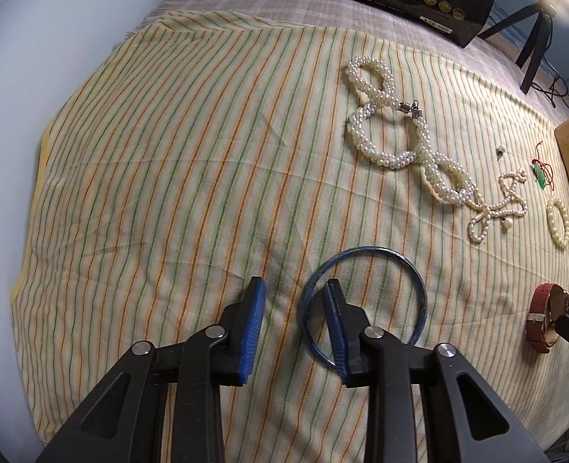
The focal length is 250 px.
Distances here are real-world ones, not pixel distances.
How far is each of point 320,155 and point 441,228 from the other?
0.288 feet

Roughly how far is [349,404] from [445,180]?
15.2 centimetres

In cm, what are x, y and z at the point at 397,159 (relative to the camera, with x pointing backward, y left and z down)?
(-13.6, -7.0, -4.4)

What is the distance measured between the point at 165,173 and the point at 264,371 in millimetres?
123

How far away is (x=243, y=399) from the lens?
10.8cm

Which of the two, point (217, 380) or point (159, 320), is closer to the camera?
point (217, 380)

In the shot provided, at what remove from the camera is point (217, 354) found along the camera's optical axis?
7.1 cm

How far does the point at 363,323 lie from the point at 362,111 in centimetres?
13.2

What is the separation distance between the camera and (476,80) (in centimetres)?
16.8

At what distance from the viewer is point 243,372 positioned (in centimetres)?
6.6

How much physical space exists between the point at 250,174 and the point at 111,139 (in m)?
0.11

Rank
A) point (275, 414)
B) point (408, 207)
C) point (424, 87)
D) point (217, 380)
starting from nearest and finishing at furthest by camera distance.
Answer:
point (217, 380) → point (275, 414) → point (408, 207) → point (424, 87)

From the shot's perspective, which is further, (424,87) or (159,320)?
(424,87)

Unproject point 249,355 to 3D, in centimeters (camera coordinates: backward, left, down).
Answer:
(-7.6, 1.2, 4.2)

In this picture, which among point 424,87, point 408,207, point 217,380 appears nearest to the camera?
point 217,380

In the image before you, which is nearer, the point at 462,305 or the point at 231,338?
the point at 231,338

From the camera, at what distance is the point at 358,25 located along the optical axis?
17.7cm

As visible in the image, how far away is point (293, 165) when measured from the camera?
0.14 meters

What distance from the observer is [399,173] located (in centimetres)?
13.8

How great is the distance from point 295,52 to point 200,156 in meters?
0.12

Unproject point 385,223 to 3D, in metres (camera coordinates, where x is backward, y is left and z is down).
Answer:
(-0.130, -0.057, -0.004)

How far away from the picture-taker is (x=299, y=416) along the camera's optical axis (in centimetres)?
10.7

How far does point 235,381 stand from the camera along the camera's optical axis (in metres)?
0.07
